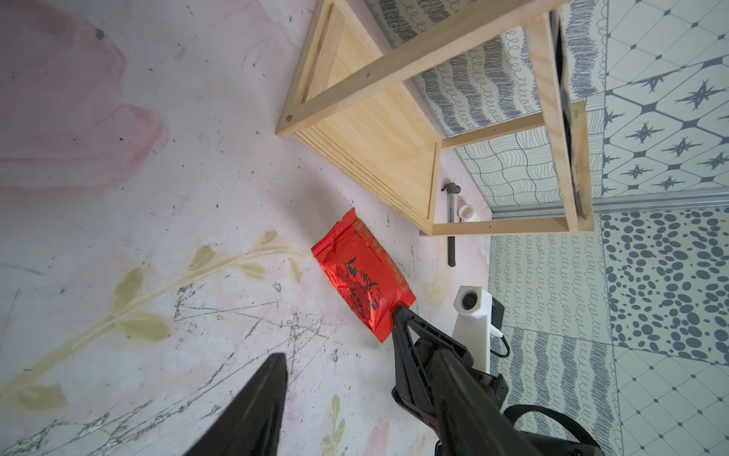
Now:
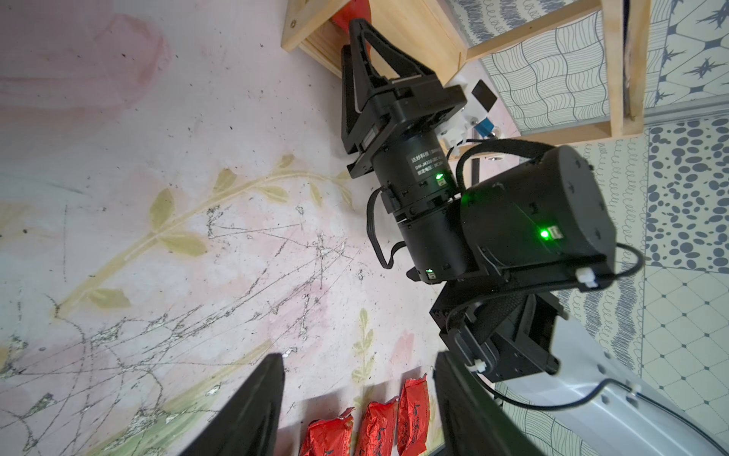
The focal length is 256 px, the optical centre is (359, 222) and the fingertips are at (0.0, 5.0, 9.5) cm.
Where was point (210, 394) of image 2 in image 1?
out of view
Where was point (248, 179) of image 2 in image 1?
[227, 256]
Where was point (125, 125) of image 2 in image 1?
[107, 203]
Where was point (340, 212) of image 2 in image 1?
[318, 288]
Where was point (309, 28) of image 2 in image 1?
[305, 123]
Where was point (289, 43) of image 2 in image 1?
[284, 132]
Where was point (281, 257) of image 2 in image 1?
[251, 339]
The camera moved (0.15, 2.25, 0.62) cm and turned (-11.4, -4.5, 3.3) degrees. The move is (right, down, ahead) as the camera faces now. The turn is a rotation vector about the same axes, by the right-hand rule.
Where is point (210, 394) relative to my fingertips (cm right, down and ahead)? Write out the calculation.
Same point in image 1: out of view, so can't triangulate
Depth ≈ 20.0 cm
Right of the camera ≈ -11.6 cm
Down from the camera ≈ 12.7 cm
Offset = (right, down, depth) - fingertips = (-11.6, 12.7, 20.0) - (0.0, 5.0, 9.5) = (-11.6, 7.7, 10.5) cm
Is that point where the fingertips would close? no
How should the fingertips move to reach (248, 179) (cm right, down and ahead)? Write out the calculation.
Same point in image 1: (227, 256)
Lens distortion: small, but non-square pixels can throw off triangulation
Depth ≈ 21.5 cm
Right of the camera ≈ -9.3 cm
Down from the camera ≈ -3.3 cm
Offset = (right, down, depth) - fingertips = (-9.3, -3.3, 21.5) - (0.0, 5.0, 9.5) = (-9.3, -8.3, 12.0) cm
Is that point where the fingertips would close? no
